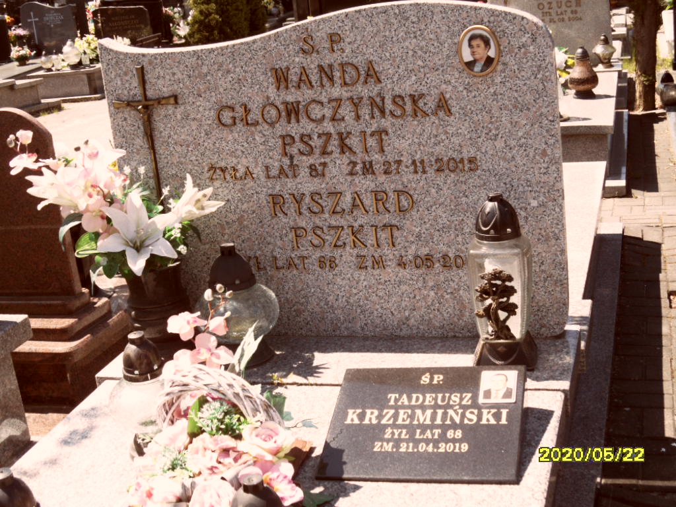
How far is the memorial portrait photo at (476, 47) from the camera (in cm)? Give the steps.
Opposite edges: (478, 25), (478, 76)
Actual size ≈ 11.6 cm
Size in the image = 76 - 25 = 51 px
Focal length ≈ 970 px
Distance = focal length · actual size / size in the image = 970 · 11.6 / 51 = 220.6 cm
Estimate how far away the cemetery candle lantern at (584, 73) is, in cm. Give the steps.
Opposite edges: (586, 50), (576, 98)
Actual size ≈ 22.0 cm
Size in the image = √((586 - 576)² + (98 - 50)²) = 49 px
Distance = focal length · actual size / size in the image = 970 · 22.0 / 49 = 435.5 cm
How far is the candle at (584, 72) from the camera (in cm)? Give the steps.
Opposite edges: (586, 49), (575, 97)
Actual size ≈ 22.0 cm
Size in the image = √((586 - 575)² + (97 - 49)²) = 49 px
Distance = focal length · actual size / size in the image = 970 · 22.0 / 49 = 435.5 cm
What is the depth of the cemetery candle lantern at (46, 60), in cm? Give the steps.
Opposite edges: (44, 51), (48, 71)
Actual size ≈ 20.1 cm
Size in the image = √((48 - 44)² + (71 - 51)²) = 20 px
Distance = focal length · actual size / size in the image = 970 · 20.1 / 20 = 974.9 cm
